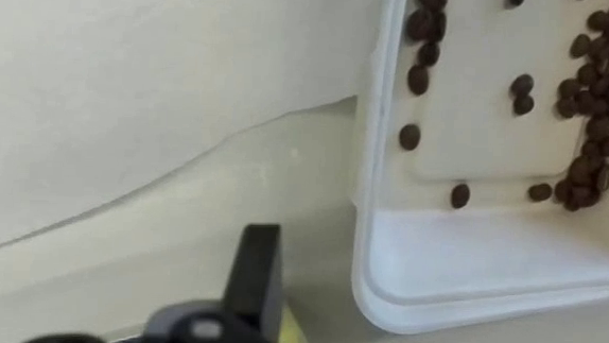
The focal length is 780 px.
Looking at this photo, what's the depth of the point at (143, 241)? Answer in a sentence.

I'd say 317 mm.

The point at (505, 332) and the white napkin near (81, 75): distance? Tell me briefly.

Approximately 226 mm.

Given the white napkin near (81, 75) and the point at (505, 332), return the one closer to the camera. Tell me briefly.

The white napkin near (81, 75), I think.

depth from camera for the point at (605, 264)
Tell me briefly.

319 mm.

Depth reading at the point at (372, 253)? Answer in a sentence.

It's 294 mm away.

